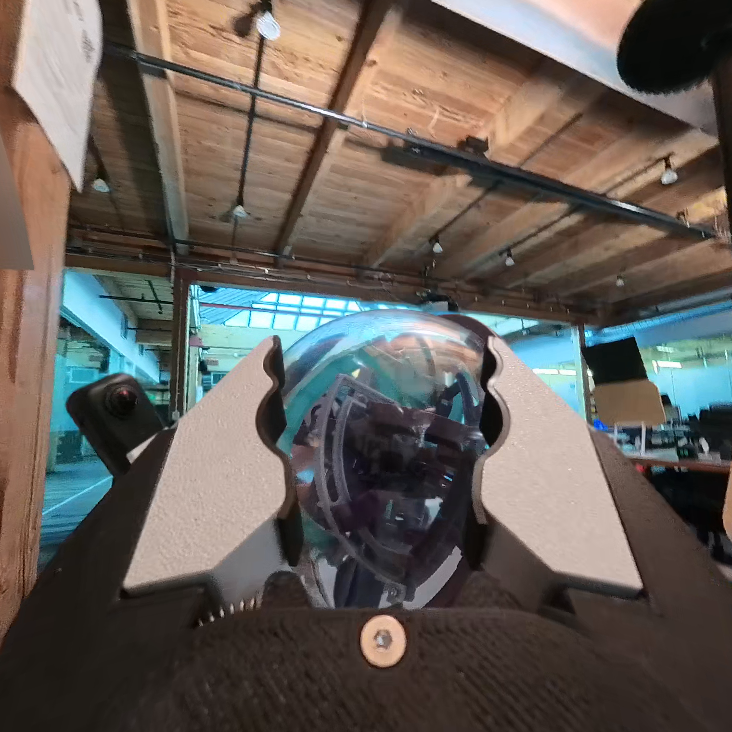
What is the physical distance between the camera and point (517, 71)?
278.6 centimetres

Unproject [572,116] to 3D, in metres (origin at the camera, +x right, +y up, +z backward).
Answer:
(1.735, 2.071, -3.172)

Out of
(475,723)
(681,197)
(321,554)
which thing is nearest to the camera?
(475,723)

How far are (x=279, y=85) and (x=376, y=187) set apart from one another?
4.793 ft

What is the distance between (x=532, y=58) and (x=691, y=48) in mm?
2259

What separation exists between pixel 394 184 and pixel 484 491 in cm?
450.6

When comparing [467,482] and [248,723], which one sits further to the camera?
[467,482]

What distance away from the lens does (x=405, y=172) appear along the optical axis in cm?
393.5

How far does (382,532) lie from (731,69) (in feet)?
4.307

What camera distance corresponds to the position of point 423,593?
0.134m

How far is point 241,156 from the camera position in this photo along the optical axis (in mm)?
3728

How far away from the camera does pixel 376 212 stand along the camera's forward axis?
471.1 cm

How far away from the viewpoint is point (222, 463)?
8.1cm

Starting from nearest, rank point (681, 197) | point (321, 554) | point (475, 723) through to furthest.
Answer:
point (475, 723), point (321, 554), point (681, 197)

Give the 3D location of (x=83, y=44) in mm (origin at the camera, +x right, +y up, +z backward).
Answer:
(-579, 664, -841)

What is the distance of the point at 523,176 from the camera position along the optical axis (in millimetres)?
3274

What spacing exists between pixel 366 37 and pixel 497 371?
3077 mm

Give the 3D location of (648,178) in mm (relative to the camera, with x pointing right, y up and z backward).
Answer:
(3001, 1976, -3973)

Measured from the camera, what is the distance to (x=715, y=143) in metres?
3.467

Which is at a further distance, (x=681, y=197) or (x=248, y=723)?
(x=681, y=197)

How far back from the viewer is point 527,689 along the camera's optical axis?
0.044m

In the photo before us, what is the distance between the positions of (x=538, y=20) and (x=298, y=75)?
1.853 metres
